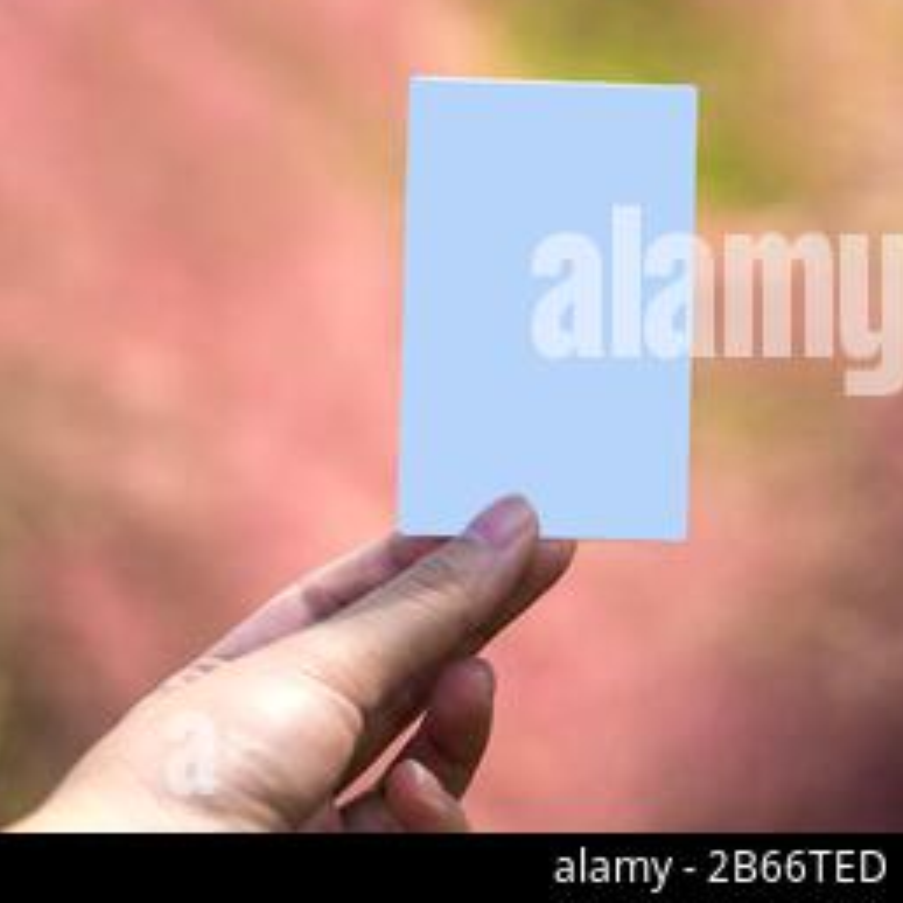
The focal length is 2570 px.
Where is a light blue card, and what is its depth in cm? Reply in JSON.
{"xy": [547, 306], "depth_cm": 53.8}
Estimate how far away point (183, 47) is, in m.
0.75
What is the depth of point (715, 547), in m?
0.75
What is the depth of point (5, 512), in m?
0.75
